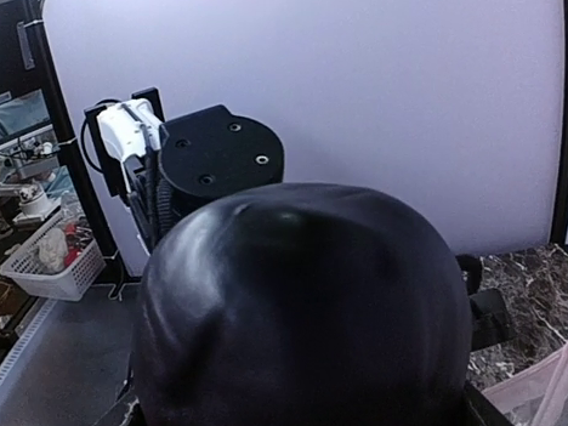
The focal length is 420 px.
### What distance separates the surface at column 13, row 78 from the camera?
a: 79.4 centimetres b: 144.6 centimetres
a

### What's the range from the camera to the surface at column 471, row 129?
a: 39.0 centimetres b: 21.1 centimetres c: 72.1 centimetres
c

### Let me know the depth of the surface at column 261, row 392.
a: 2.6 centimetres b: 6.6 centimetres c: 1.6 centimetres d: 4.1 centimetres
b

### quick q: the surface at column 202, row 232 under 10 centimetres from the cam?
a: Yes b: No
a

### Can you tell me whether the surface at column 196, row 129 or the surface at column 461, row 0 is closer to the camera?
a: the surface at column 196, row 129 b: the surface at column 461, row 0
a

### Tell me the distance from the camera to the surface at column 334, row 412.
a: 4.2 centimetres b: 6.5 centimetres
b

### I'm wondering how far the surface at column 471, row 129 is from the surface at column 334, row 412.
a: 76.5 centimetres b: 22.9 centimetres c: 41.9 centimetres d: 12.6 centimetres
a

